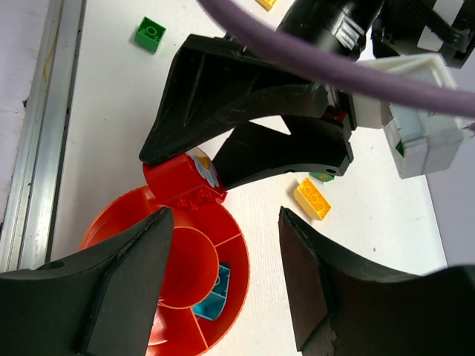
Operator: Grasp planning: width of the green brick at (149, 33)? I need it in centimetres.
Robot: Roughly 3.2 centimetres.
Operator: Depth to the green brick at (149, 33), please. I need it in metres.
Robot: The camera is 0.388 metres from the green brick at (149, 33).
